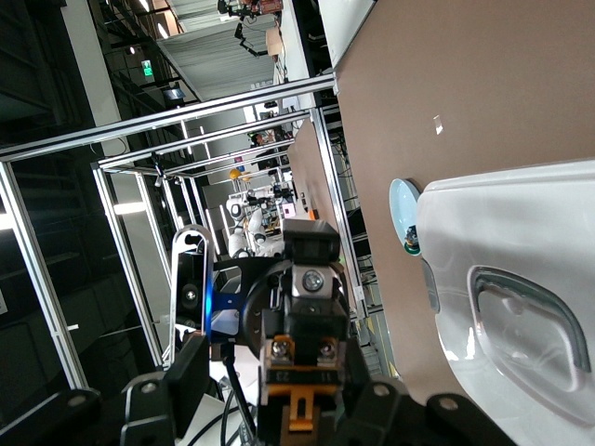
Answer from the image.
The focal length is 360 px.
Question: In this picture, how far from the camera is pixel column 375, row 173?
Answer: I'd estimate 42.3 inches.

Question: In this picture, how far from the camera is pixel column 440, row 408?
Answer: I'd estimate 4.0 inches.

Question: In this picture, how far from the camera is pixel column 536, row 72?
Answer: I'd estimate 15.3 inches.

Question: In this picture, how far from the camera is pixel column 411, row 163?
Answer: I'd estimate 31.0 inches.

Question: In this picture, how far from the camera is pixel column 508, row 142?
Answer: I'd estimate 18.1 inches.

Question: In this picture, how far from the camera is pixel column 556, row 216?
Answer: I'd estimate 8.0 inches.

